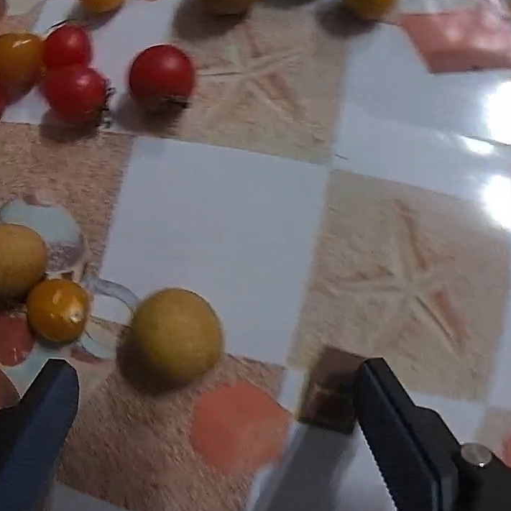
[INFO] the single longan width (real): 26 millimeters
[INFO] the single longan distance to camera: 112 millimeters
